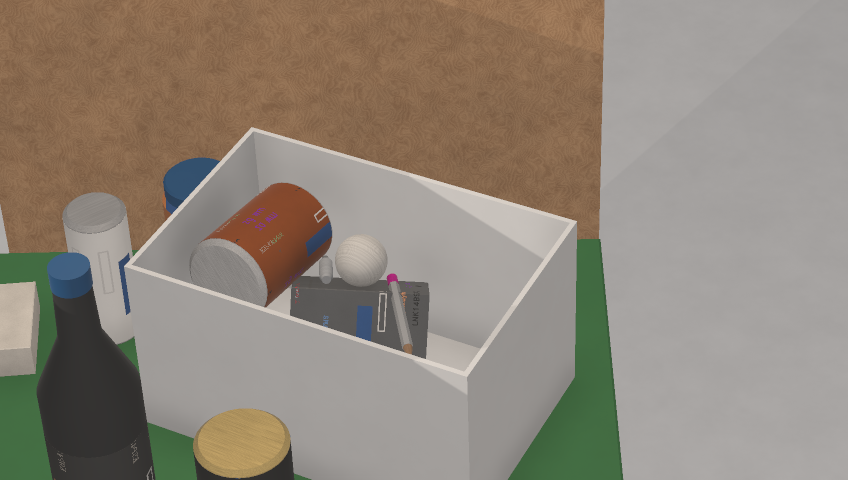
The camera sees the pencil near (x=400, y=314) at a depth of one hundred eighty-four centimetres.
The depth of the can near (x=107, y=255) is one hundred ninety-four centimetres.
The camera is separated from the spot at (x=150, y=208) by two hundred twenty-seven centimetres.
